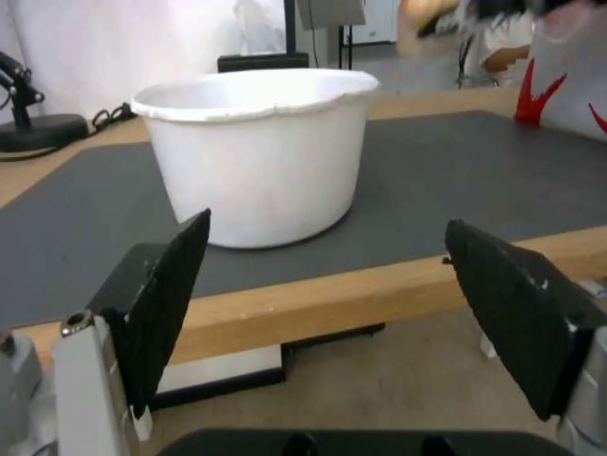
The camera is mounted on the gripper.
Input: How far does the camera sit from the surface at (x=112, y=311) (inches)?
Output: 3.0
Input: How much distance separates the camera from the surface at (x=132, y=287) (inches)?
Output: 3.3
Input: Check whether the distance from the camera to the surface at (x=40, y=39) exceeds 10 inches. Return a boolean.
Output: True
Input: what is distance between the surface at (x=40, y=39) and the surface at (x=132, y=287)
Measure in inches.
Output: 34.5
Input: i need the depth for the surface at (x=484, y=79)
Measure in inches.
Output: 78.7
